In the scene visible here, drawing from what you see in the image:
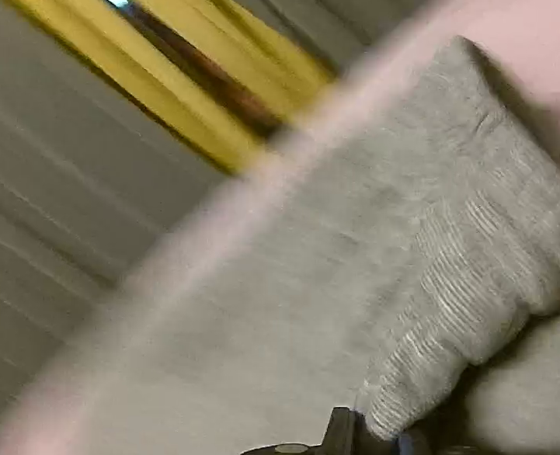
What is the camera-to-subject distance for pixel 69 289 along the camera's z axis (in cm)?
133.0

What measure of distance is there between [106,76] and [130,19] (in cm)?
12.5

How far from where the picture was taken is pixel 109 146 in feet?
3.918

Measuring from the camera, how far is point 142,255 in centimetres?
132.3

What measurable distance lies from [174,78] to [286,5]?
0.878 feet

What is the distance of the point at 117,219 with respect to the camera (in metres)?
1.272

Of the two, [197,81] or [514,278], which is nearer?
[514,278]

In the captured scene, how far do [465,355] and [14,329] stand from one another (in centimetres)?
143.6

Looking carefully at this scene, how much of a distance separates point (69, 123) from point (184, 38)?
299 mm

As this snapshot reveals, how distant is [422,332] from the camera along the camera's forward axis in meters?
0.136

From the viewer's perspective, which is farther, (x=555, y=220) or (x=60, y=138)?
(x=60, y=138)

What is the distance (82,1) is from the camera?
105.1 centimetres

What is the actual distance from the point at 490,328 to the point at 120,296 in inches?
51.87

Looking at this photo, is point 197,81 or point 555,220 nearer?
point 555,220

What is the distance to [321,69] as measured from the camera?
1.204m

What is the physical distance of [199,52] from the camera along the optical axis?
113.3cm

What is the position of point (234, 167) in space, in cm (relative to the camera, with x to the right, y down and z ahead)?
(-10.0, -13.0, 123.9)

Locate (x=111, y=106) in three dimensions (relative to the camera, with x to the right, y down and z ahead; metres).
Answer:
(-0.358, -0.256, 1.157)

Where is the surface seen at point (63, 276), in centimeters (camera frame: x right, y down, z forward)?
(-52.4, 10.6, 131.2)

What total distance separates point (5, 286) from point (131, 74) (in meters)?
0.601

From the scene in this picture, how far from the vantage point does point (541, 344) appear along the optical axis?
127 mm
